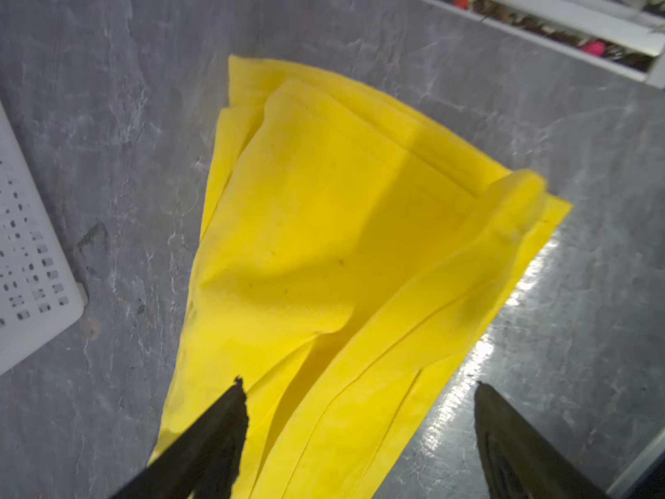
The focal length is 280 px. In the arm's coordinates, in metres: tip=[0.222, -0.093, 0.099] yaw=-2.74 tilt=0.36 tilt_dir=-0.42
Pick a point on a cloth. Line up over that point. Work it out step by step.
Cloth: at (373, 236)
Spot straight below the gripper: (392, 299)
Gap right in the image ≈ -0.013 m
Gap up in the image ≈ 0.039 m
Image right, in the arm's axes = (cos(yaw), sin(yaw)) = (cos(-2.74), sin(-2.74)) = (-0.920, -0.391)
Image up, in the arm's axes = (-sin(yaw), cos(yaw)) = (0.391, -0.920)
Move = gap right * image right + gap up * image up = -0.013 * (-0.920, -0.391) + 0.039 * (0.391, -0.920) = (0.027, -0.031) m
Target = tip + move = (0.222, -0.093) + (0.027, -0.031) = (0.249, -0.124) m
Length of the move = sqrt(0.027^2 + (-0.031)^2) = 0.041 m
Lined up before moving (within 0.02 m)? 0.041 >= 0.02, so no
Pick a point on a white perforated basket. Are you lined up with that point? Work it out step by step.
White perforated basket: at (24, 300)
Spot straight below the gripper: (392, 299)
Gap right in the image ≈ -0.264 m
Gap up in the image ≈ -0.012 m
Image right, in the arm's axes = (cos(yaw), sin(yaw)) = (cos(-2.74), sin(-2.74)) = (-0.920, -0.391)
Image up, in the arm's axes = (-sin(yaw), cos(yaw)) = (0.391, -0.920)
Move = gap right * image right + gap up * image up = -0.264 * (-0.920, -0.391) + (-0.012) * (0.391, -0.920) = (0.238, 0.114) m
Target = tip + move = (0.222, -0.093) + (0.238, 0.114) = (0.460, 0.021) m
Length of the move = sqrt(0.238^2 + 0.114^2) = 0.264 m
Lined up (within 0.02 m)? 0.264 >= 0.02, so no
